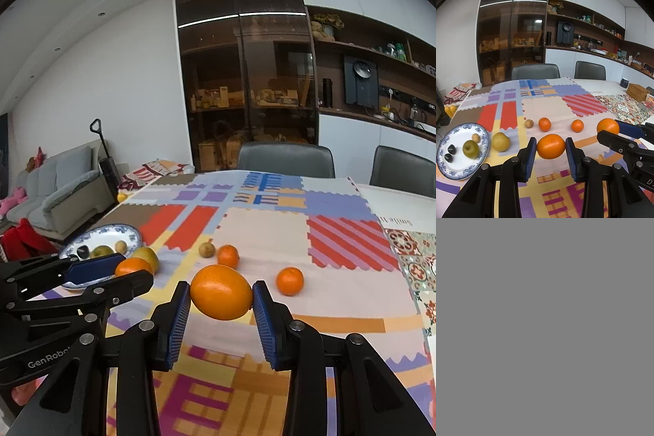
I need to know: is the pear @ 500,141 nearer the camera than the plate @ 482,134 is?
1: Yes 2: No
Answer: 1: Yes
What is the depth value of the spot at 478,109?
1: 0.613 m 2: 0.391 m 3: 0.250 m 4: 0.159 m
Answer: 2: 0.391 m
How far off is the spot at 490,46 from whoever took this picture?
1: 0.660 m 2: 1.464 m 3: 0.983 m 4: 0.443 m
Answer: 3: 0.983 m
